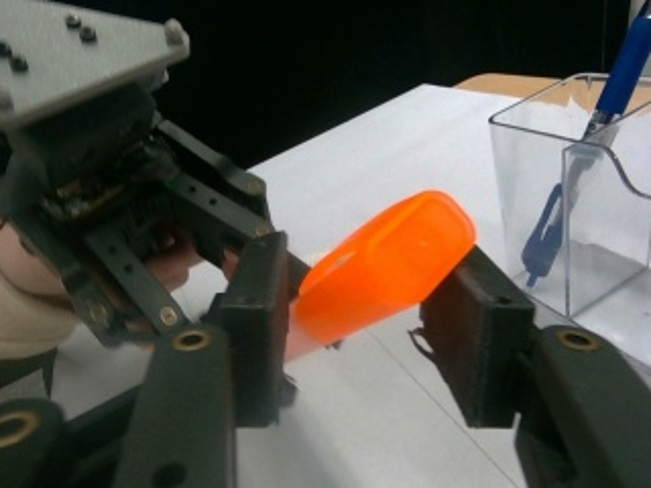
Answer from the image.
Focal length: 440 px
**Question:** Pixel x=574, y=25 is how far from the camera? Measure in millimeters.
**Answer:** About 1130 millimeters from the camera.

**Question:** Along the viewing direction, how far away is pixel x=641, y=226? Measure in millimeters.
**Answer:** Depth: 158 millimeters.

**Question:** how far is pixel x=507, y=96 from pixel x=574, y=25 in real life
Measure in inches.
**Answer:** Looks like 34.4 inches.

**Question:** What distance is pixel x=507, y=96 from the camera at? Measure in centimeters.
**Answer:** I'd estimate 48.5 centimeters.

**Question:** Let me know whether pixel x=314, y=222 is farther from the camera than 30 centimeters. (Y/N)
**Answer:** Y

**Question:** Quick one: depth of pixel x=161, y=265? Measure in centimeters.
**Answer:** Maybe 21.5 centimeters.

